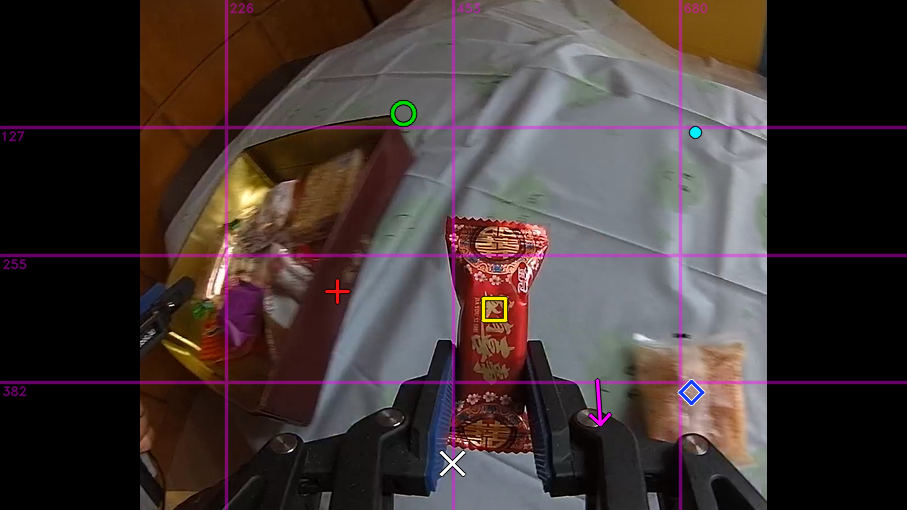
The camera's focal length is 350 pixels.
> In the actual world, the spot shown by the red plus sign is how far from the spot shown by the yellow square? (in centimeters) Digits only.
17.4
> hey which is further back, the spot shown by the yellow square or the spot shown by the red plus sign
spot shown by the red plus sign
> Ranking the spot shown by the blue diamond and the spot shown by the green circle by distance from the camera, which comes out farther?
spot shown by the green circle
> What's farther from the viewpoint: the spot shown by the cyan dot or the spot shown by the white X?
spot shown by the cyan dot
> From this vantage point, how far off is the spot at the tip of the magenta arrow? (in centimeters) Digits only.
7.0
